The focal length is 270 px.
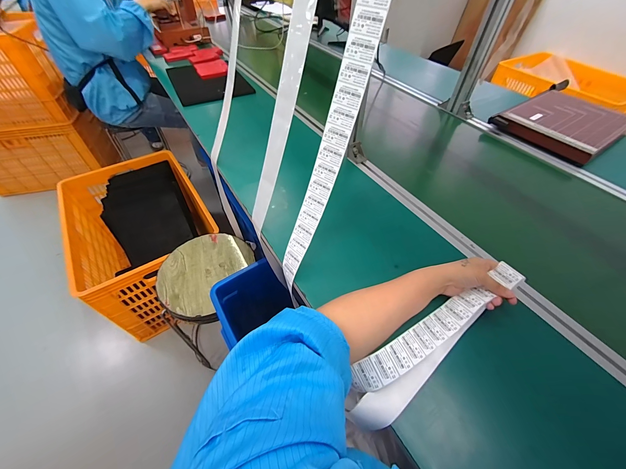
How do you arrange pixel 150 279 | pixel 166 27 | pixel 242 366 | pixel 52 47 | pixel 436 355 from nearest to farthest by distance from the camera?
pixel 242 366
pixel 436 355
pixel 150 279
pixel 52 47
pixel 166 27

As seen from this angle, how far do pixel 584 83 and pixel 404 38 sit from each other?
1.173 metres

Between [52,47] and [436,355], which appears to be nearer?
[436,355]

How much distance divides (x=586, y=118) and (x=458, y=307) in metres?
0.763

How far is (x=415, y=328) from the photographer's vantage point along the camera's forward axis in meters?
0.399

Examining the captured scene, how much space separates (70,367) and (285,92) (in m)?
2.035

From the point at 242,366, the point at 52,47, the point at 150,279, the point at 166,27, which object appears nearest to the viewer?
the point at 242,366

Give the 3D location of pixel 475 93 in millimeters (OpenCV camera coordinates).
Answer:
(588, -509, 970)

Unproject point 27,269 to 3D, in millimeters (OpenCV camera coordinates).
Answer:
(-1617, 201, 1523)

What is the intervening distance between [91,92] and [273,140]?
1.179m

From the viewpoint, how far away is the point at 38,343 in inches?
58.02

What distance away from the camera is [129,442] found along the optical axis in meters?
1.091

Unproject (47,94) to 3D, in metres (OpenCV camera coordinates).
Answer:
(-1.252, -0.660, 1.268)

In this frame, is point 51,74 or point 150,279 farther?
point 51,74

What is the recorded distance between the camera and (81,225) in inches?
42.29

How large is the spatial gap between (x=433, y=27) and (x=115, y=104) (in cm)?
211.1

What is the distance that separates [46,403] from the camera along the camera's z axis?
139.8 cm

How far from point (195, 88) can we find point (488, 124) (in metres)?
0.956

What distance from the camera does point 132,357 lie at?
1.188 m

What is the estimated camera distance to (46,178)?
4.973ft

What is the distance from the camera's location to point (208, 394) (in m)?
0.273

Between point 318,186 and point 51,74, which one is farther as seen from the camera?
point 51,74

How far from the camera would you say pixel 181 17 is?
1.222 metres
